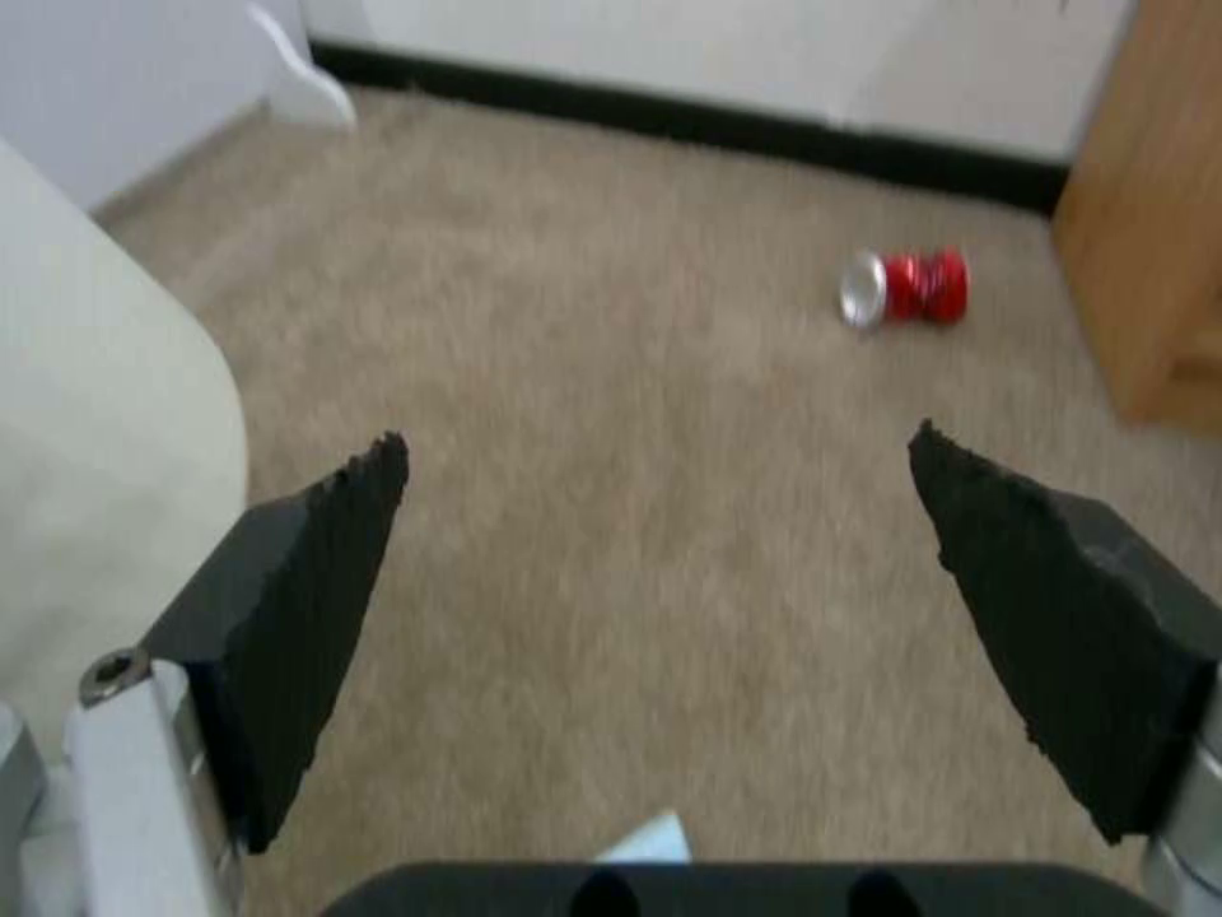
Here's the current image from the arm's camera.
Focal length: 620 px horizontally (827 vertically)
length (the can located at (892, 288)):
0.122 metres.
